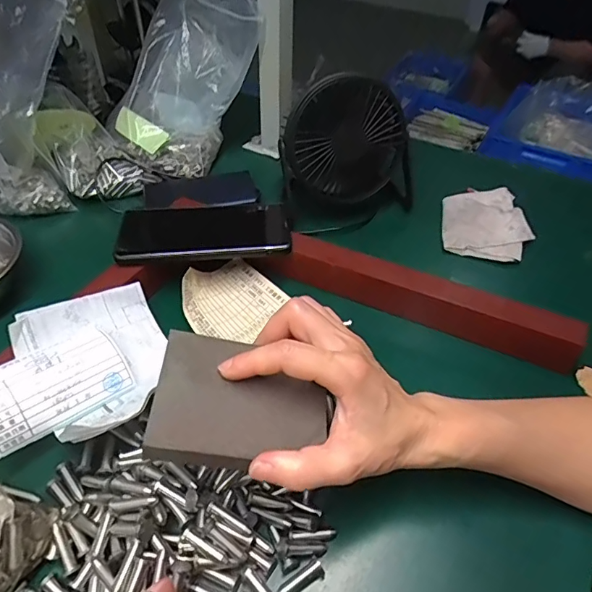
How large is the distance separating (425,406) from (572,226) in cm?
47.0

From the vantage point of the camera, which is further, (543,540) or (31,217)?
(31,217)

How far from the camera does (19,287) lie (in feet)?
1.71

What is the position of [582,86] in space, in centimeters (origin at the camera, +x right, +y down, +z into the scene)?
(71.6, -52.2, 115.5)

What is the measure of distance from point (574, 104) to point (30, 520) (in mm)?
1487

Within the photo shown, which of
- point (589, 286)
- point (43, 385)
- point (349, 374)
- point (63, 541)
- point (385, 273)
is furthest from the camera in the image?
point (589, 286)

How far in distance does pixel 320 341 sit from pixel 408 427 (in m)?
0.07

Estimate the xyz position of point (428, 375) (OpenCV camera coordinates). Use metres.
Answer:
(0.115, 0.069, 0.403)

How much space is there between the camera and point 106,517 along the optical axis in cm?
29.1

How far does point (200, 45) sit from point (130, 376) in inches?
16.49

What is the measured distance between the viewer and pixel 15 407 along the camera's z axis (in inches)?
12.13

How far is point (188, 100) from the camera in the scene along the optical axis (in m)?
0.59

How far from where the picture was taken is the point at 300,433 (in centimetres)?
26.0

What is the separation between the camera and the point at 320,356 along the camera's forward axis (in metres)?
0.25

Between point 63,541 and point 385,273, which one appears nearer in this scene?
point 63,541

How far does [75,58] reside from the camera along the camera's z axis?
1.861 feet

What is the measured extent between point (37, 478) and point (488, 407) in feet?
1.00

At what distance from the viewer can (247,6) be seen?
0.57 meters

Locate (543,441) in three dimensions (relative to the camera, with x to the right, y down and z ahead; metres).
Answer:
(0.146, 0.086, 0.273)

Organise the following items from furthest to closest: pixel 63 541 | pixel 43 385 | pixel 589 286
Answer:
pixel 589 286 → pixel 43 385 → pixel 63 541

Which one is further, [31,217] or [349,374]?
[31,217]

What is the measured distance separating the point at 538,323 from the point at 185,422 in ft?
0.89

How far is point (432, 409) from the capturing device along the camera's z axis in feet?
0.94
